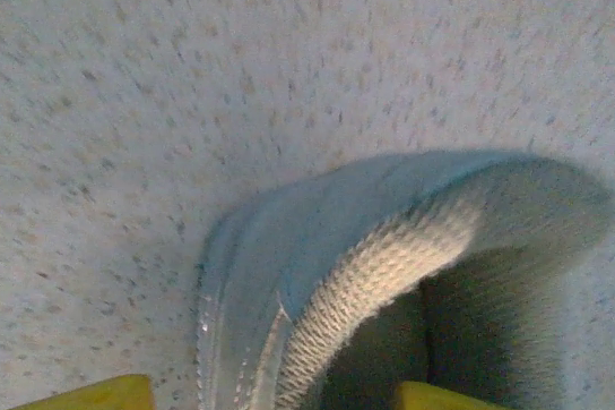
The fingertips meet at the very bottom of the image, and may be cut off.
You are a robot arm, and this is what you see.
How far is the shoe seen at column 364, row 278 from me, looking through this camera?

Somewhere near 7.6 cm.

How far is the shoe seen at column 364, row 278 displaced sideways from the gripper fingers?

My estimate is 1.6 cm to the right.

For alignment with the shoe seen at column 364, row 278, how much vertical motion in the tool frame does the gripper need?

3.2 cm up in the tool frame.

